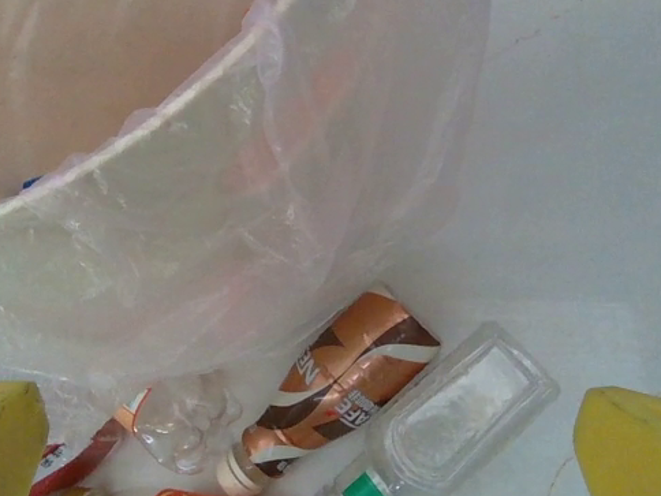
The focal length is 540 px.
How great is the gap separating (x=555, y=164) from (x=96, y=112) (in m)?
0.33

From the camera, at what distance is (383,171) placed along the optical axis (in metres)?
0.16

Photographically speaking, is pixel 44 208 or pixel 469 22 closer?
pixel 44 208

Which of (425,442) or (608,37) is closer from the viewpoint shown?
(425,442)

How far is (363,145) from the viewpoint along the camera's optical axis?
0.14 metres

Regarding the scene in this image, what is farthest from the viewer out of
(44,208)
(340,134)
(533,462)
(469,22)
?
(533,462)

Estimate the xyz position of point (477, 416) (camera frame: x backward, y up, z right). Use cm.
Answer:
(-30.5, -9.2, 8.1)

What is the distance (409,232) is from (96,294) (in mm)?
105

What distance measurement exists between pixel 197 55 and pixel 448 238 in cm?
22.4

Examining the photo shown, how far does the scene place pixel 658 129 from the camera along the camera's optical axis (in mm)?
394

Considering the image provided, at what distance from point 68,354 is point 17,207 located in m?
0.05

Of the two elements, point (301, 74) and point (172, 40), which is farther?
point (172, 40)

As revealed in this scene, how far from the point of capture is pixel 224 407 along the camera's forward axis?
34.8cm

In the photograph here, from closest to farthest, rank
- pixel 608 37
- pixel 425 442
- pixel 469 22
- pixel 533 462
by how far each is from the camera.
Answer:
pixel 469 22 → pixel 425 442 → pixel 533 462 → pixel 608 37

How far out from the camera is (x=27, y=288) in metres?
0.12

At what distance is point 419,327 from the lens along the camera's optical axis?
0.32 m

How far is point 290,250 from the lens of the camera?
0.15m

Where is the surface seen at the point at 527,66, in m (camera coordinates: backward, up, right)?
(-0.427, 0.145, 0.157)

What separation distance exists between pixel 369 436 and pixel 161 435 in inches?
4.96

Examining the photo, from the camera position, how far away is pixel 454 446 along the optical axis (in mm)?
304

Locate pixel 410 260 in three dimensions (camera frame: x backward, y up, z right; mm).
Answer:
(-393, -8, 57)

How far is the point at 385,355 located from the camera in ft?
1.05

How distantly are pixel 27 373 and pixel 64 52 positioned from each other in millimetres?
262
